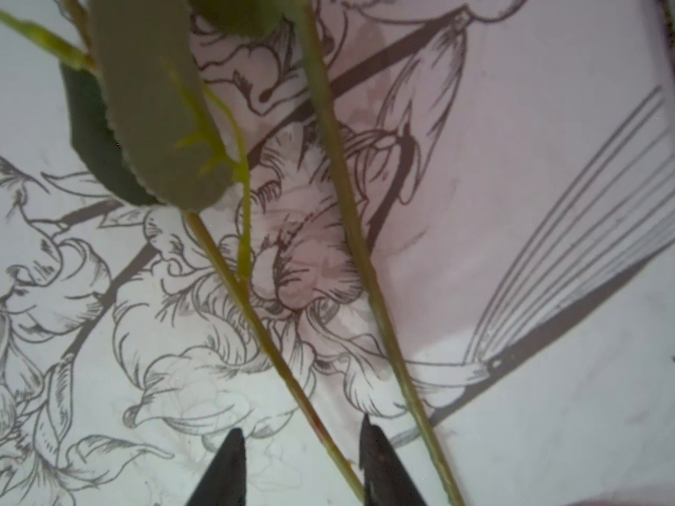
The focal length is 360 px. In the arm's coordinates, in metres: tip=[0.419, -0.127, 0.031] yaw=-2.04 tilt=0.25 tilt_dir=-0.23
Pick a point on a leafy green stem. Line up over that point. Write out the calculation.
Leafy green stem: at (298, 1)
Going straight down, the gripper lands at: (301, 400)
Error right in the picture ~ -0.001 m
Error up in the picture ~ 0.104 m
Picture right, in the arm's axes = (cos(yaw), sin(yaw)) = (cos(-2.04), sin(-2.04)) = (-0.452, -0.892)
Picture up, in the arm's axes = (-sin(yaw), cos(yaw)) = (0.892, -0.452)
Move = error right * picture right + error up * picture up = -0.001 * (-0.452, -0.892) + 0.104 * (0.892, -0.452) = (0.093, -0.046) m
New position = tip + move = (0.419, -0.127) + (0.093, -0.046) = (0.512, -0.173) m
Length of the move = sqrt(0.093**2 + (-0.046)**2) = 0.104 m
Already lined up (within 0.02 m)? 0.104 >= 0.02, so no
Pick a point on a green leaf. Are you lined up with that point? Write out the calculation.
Green leaf: at (94, 142)
Going straight down, the gripper lands at: (301, 400)
Error right in the picture ~ -0.055 m
Error up in the picture ~ 0.074 m
Picture right, in the arm's axes = (cos(yaw), sin(yaw)) = (cos(-2.04), sin(-2.04)) = (-0.452, -0.892)
Picture up, in the arm's axes = (-sin(yaw), cos(yaw)) = (0.892, -0.452)
Move = error right * picture right + error up * picture up = -0.055 * (-0.452, -0.892) + 0.074 * (0.892, -0.452) = (0.091, 0.016) m
New position = tip + move = (0.419, -0.127) + (0.091, 0.016) = (0.510, -0.111) m
Length of the move = sqrt(0.091**2 + 0.016**2) = 0.092 m
Lined up (within 0.02 m)? 0.092 >= 0.02, so no
